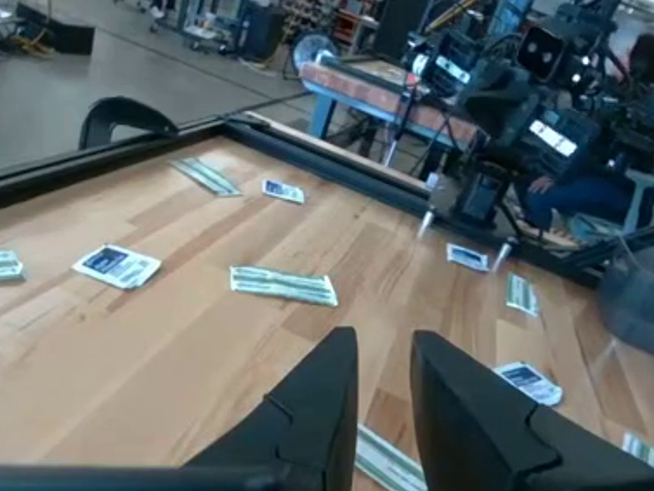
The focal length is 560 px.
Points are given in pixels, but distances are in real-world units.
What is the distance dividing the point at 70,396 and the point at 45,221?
199 millimetres

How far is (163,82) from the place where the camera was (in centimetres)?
422.6

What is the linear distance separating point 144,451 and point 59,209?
268 millimetres

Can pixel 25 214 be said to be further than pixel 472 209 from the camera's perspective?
No

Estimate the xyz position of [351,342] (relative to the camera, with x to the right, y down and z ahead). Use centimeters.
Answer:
(0.4, 1.7, 9.9)

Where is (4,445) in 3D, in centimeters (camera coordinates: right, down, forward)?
(-15.2, 9.4, 26.4)

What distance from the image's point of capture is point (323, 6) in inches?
161.77

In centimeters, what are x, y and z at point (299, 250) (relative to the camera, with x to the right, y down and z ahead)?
(-2.7, 0.6, 55.0)

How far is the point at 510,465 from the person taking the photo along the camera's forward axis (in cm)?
6.1

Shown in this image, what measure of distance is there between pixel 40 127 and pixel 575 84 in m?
3.267

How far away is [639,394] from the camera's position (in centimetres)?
51.0

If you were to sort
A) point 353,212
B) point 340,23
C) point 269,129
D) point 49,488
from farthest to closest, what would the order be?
point 340,23, point 269,129, point 353,212, point 49,488

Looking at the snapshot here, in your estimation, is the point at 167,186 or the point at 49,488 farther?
the point at 167,186

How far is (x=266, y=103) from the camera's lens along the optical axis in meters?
3.840

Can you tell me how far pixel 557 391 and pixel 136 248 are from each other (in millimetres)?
369

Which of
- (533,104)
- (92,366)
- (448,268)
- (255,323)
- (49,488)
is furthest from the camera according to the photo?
(448,268)

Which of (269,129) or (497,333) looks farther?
(269,129)

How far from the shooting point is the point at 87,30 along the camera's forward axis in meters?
4.349

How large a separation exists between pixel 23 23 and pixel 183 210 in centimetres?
431.8

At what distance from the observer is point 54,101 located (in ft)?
11.880

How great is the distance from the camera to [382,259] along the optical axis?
0.600 m

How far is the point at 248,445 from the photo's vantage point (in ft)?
0.202

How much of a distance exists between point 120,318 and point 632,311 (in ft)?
1.711
